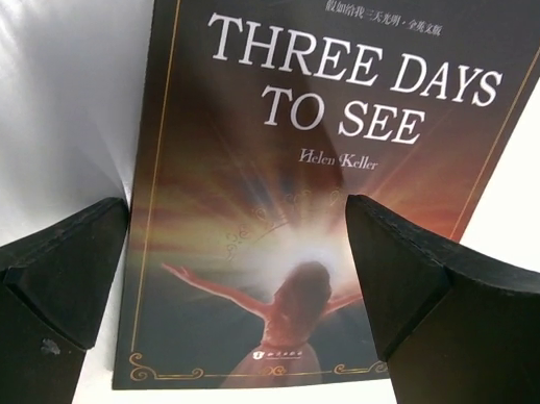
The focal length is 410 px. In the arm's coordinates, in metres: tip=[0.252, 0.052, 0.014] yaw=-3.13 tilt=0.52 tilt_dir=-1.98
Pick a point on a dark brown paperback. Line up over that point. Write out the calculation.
Dark brown paperback: at (330, 112)
Spot straight below the gripper: (233, 203)
Error right in the image ≈ 0.034 m
Error up in the image ≈ 0.033 m
Image right, in the arm's axes = (cos(yaw), sin(yaw)) = (cos(-3.13), sin(-3.13)) = (-1.000, -0.012)
Image up, in the arm's axes = (-sin(yaw), cos(yaw)) = (0.012, -1.000)
Move = error right * image right + error up * image up = 0.034 * (-1.000, -0.012) + 0.033 * (0.012, -1.000) = (-0.034, -0.033) m
Target = tip + move = (0.252, 0.052) + (-0.034, -0.033) = (0.218, 0.019) m
Length of the move = sqrt((-0.034)^2 + (-0.033)^2) = 0.047 m
Lined up before the move (within 0.02 m)? 0.047 >= 0.02, so no
